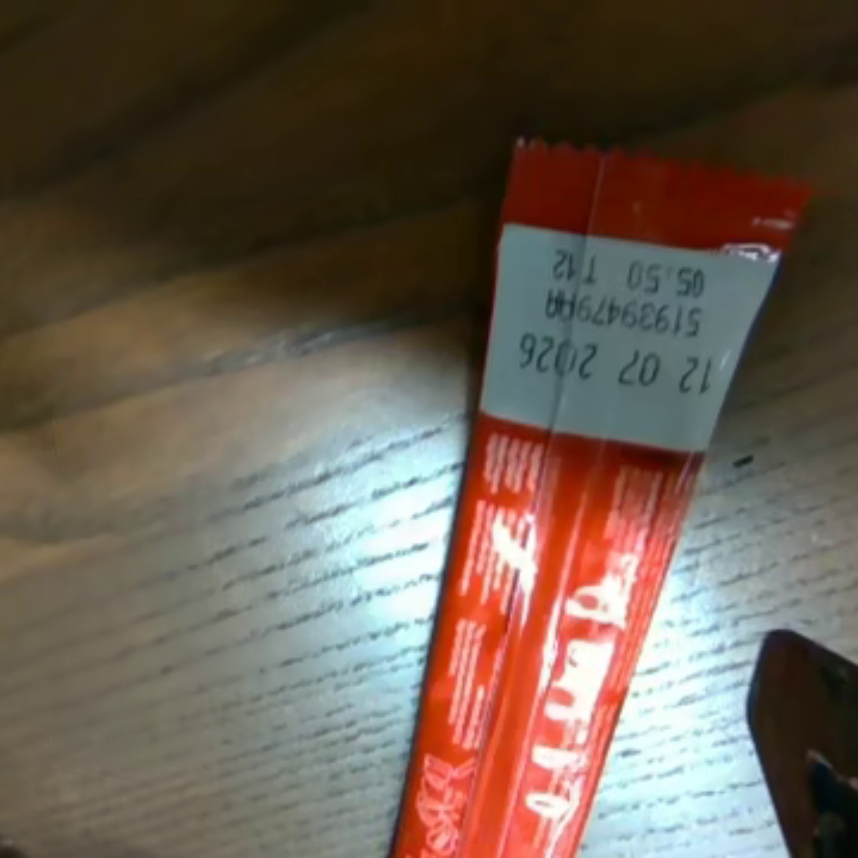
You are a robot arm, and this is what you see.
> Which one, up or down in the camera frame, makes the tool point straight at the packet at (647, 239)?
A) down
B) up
B
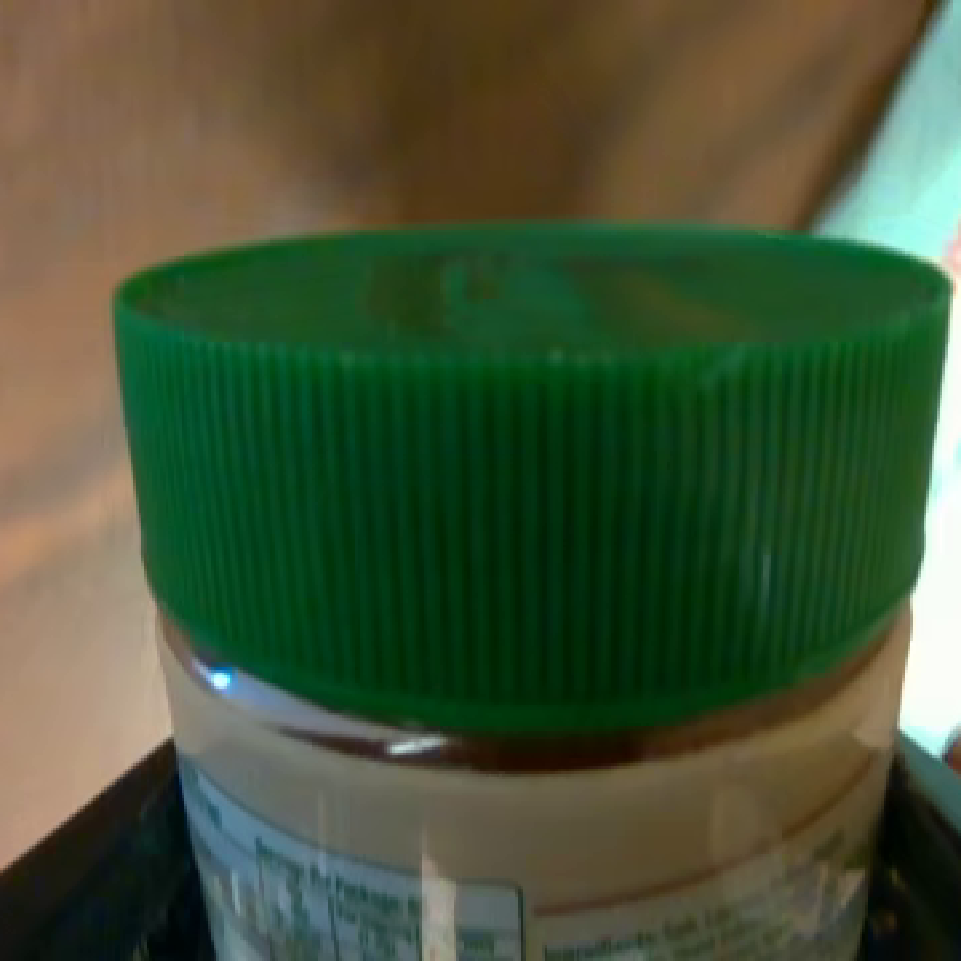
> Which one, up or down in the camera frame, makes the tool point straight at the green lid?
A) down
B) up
B
